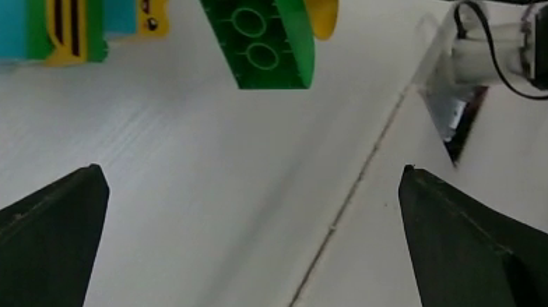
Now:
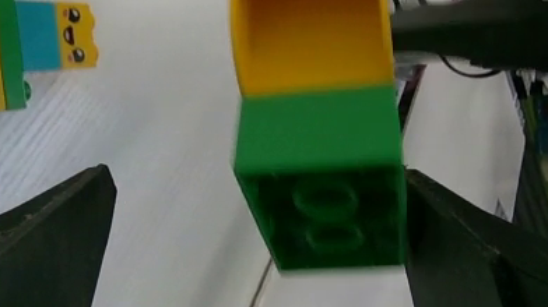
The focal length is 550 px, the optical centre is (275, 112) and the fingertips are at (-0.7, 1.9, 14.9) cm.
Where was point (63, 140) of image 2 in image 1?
[135, 100]
